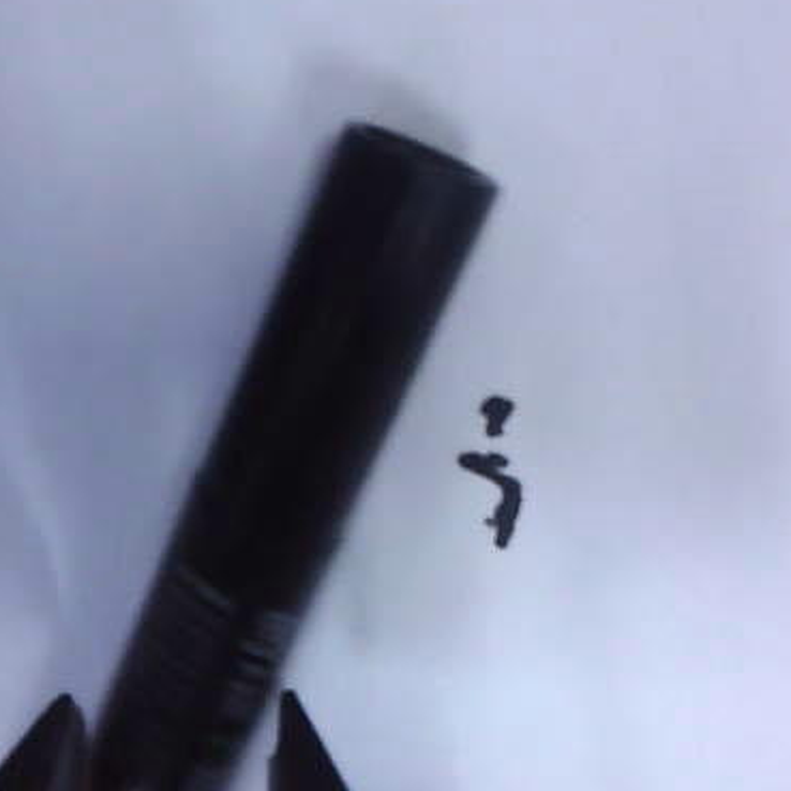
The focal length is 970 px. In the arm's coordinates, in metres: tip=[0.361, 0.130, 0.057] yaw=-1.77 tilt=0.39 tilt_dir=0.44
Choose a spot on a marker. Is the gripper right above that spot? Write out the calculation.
Marker: pixel (299, 481)
Going straight down, the gripper lands at: (209, 664)
Gap right in the image ≈ 0.009 m
Gap up in the image ≈ 0.021 m
Image right, in the arm's axes = (cos(yaw), sin(yaw)) = (cos(-1.77), sin(-1.77)) = (-0.198, -0.980)
Image up, in the arm's axes = (-sin(yaw), cos(yaw)) = (0.980, -0.198)
Move = gap right × image right + gap up × image up = 0.009 × (-0.198, -0.980) + 0.021 × (0.980, -0.198) = (0.019, -0.013) m
Target = tip + move = (0.361, 0.130) + (0.019, -0.013) = (0.380, 0.117) m
Length of the move = √(0.019² + (-0.013)²) = 0.023 m
Lined up (within 0.02 m)? 0.023 ≥ 0.02, so no
